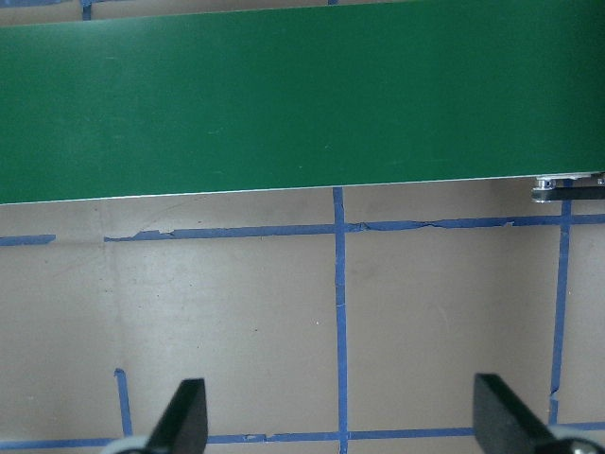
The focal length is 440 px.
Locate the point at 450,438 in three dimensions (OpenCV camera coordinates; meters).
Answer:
(0.166, 0.240, 0.498)

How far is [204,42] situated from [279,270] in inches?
9.16

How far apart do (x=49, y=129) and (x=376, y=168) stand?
0.934 feet

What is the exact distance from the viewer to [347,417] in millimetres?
495

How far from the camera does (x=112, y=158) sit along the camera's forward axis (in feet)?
1.25

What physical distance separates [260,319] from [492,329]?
0.827 ft

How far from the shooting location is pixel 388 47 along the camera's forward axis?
0.37 metres

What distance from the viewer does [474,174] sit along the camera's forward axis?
1.239ft

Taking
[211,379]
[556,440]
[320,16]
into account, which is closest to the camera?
[556,440]

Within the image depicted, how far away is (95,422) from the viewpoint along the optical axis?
497mm

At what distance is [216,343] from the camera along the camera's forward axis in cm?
48.2

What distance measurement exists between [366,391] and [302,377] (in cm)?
7.2

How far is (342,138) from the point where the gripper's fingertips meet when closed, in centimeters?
25.6

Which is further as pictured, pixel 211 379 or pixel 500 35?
pixel 211 379

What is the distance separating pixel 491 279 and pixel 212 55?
35.6 cm

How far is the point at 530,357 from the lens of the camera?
48.3 cm

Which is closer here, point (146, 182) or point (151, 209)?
point (146, 182)

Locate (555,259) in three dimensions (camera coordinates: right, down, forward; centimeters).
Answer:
(26.6, 3.5, 46.5)

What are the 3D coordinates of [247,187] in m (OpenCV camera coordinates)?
(-0.050, -0.034, 0.381)

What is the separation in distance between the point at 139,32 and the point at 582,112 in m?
0.38

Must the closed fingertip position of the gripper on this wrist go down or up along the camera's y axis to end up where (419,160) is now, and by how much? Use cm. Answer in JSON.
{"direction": "up", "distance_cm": 11.5}

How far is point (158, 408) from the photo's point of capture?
0.49 metres

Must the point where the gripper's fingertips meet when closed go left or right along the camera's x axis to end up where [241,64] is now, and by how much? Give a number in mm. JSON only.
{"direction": "left", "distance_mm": 65}

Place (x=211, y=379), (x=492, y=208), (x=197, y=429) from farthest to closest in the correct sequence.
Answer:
1. (x=211, y=379)
2. (x=492, y=208)
3. (x=197, y=429)

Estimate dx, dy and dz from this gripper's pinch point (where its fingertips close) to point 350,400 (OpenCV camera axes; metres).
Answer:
(0.039, 0.136, 0.331)

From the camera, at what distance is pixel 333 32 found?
0.37 metres

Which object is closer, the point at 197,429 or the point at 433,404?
the point at 197,429
